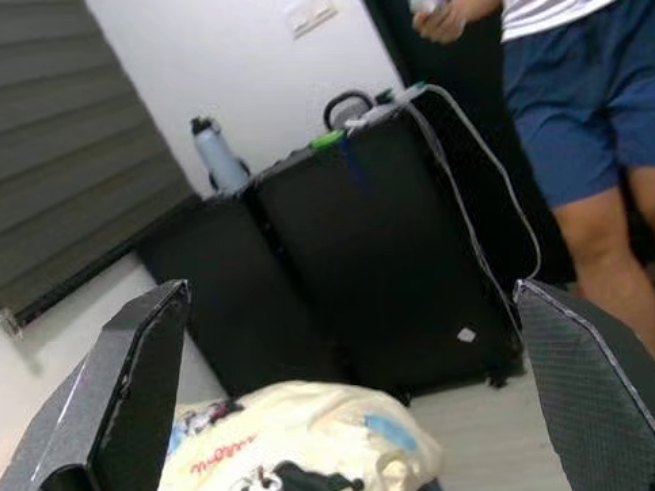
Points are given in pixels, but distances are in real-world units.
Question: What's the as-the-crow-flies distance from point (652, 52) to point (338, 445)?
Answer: 837mm

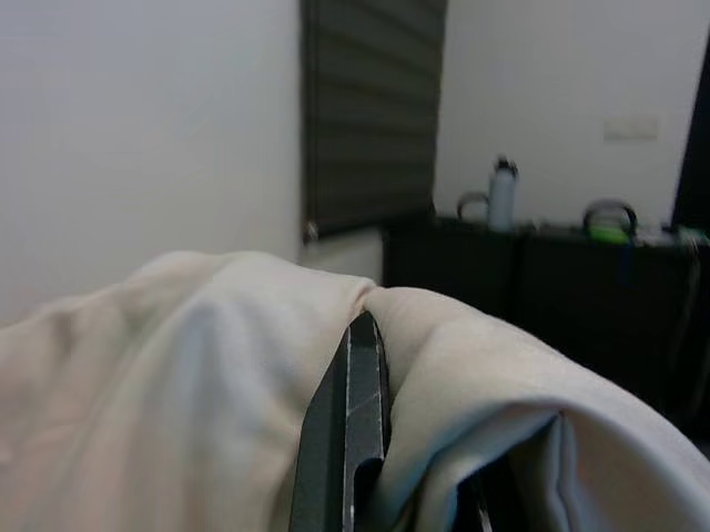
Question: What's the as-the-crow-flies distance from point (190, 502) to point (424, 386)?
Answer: 51mm

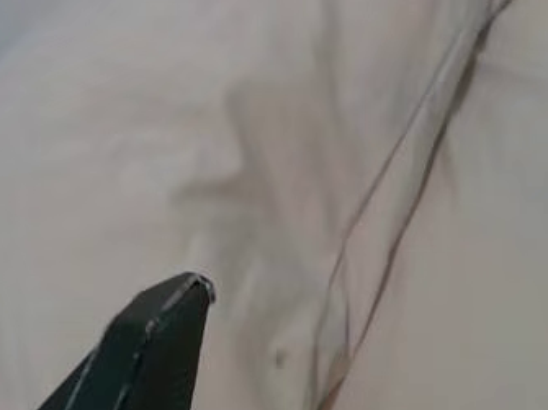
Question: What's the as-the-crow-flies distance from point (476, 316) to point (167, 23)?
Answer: 228mm

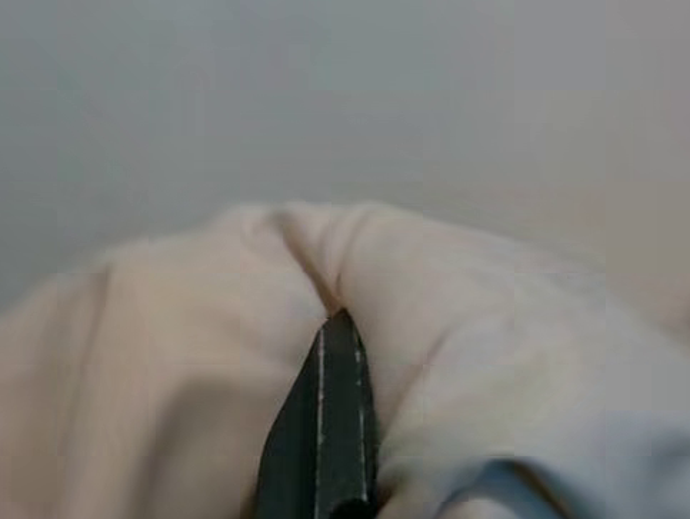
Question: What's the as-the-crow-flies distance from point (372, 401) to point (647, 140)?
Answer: 947mm

